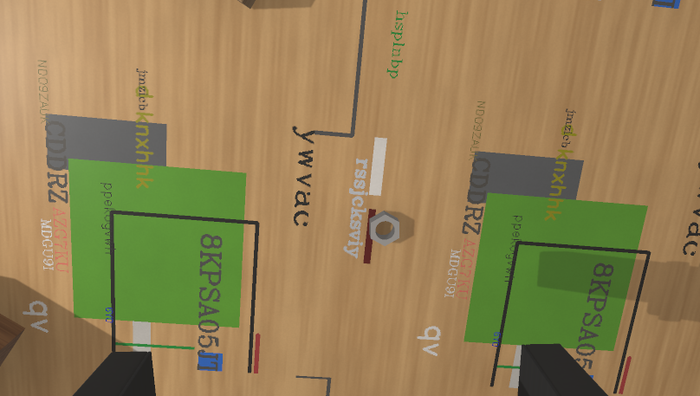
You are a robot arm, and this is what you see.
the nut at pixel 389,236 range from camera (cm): 23.5
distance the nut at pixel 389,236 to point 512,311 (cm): 7.3
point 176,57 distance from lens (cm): 21.6
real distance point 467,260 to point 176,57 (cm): 15.7
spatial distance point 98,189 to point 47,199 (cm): 2.3
